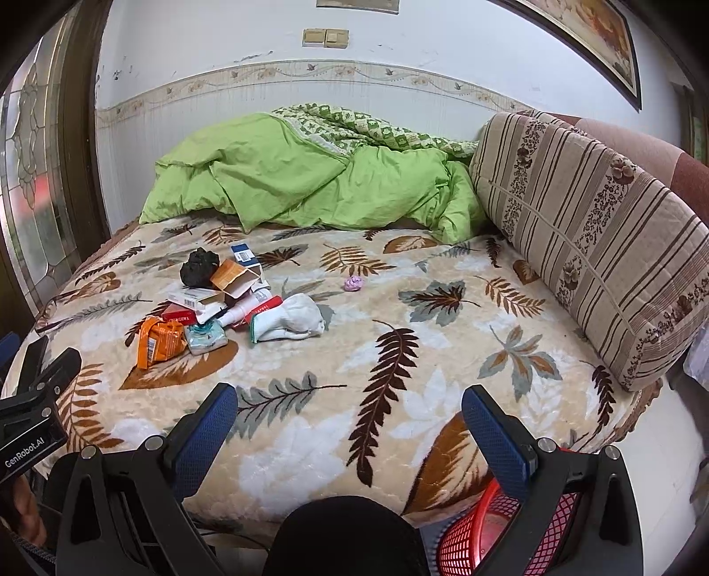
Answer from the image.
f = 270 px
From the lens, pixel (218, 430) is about 9.0 cm away.
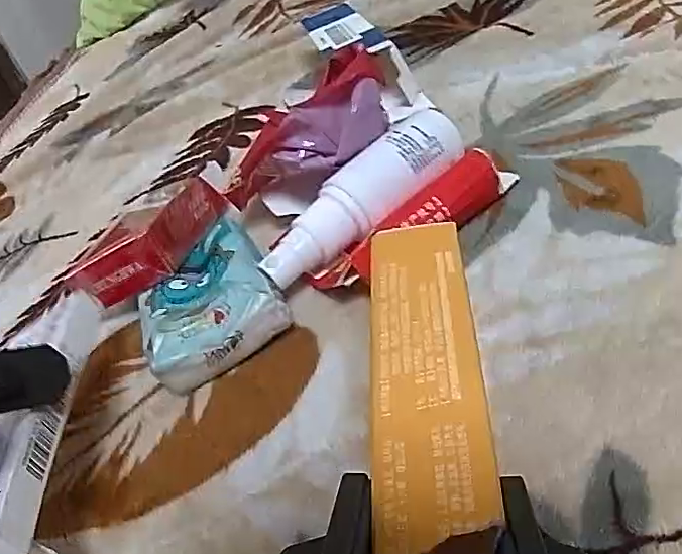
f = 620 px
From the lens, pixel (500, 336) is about 19.2 cm away.
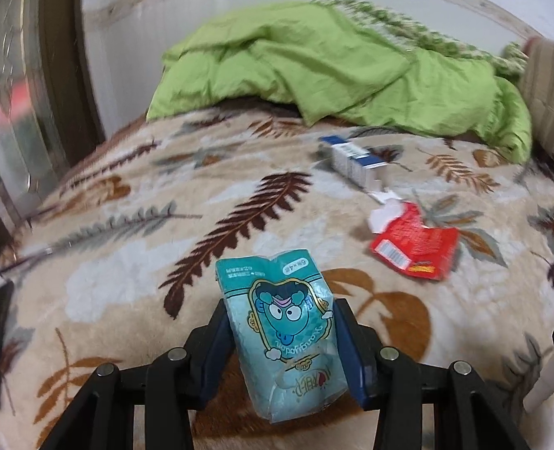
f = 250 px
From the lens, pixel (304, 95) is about 46.5 cm away.
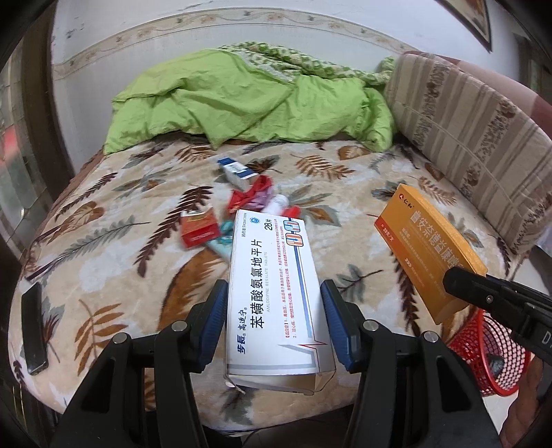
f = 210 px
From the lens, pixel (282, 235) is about 14.0 cm away.
